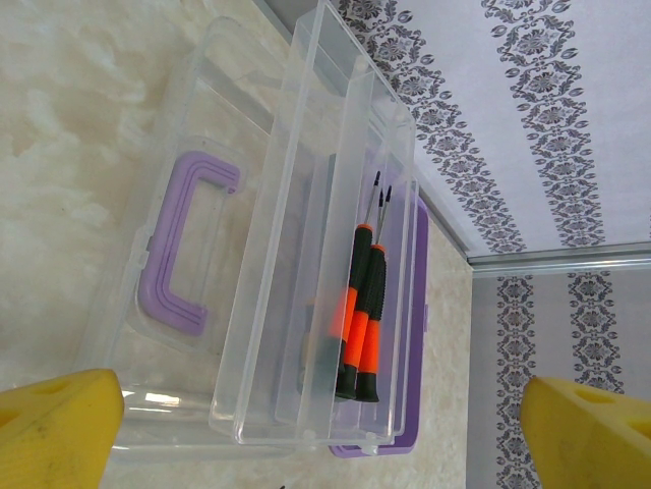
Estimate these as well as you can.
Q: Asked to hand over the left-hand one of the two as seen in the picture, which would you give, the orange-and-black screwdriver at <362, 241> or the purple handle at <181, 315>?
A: the purple handle
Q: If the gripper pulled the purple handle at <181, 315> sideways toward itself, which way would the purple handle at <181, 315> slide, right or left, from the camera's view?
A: right
